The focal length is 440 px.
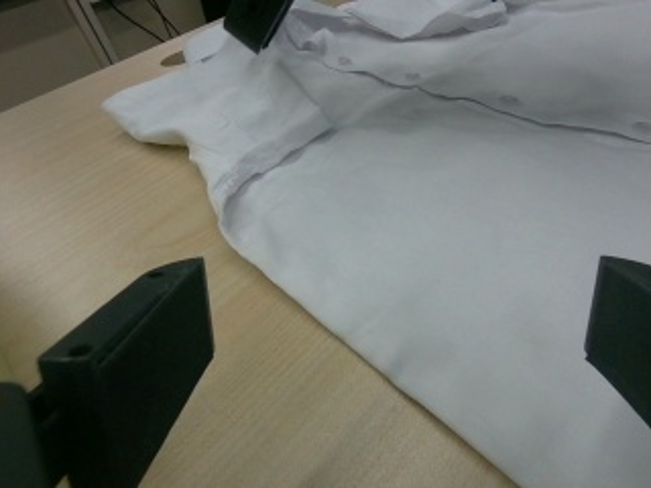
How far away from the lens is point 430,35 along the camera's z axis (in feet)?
1.136

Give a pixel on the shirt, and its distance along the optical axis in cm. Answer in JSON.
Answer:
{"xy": [462, 204], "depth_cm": 19.1}

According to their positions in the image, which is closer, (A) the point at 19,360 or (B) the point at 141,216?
(A) the point at 19,360

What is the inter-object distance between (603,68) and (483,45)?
90mm

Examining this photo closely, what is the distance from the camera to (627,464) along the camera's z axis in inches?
4.06

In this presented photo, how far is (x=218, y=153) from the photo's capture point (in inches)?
10.33

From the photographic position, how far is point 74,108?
0.407 m

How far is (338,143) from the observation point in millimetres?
254

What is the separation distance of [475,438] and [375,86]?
24.5 centimetres

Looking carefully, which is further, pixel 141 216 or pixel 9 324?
pixel 141 216

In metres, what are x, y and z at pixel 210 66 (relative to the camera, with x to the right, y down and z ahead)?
(-0.084, -0.131, 0.333)

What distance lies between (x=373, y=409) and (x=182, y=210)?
0.155 metres

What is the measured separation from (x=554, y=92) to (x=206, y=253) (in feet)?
0.691

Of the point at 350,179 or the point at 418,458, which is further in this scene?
the point at 350,179

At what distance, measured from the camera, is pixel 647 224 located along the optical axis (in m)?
0.158

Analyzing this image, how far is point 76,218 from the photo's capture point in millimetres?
257

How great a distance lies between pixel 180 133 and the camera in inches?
11.18

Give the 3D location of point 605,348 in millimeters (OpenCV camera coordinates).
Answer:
(58, 22, 87)
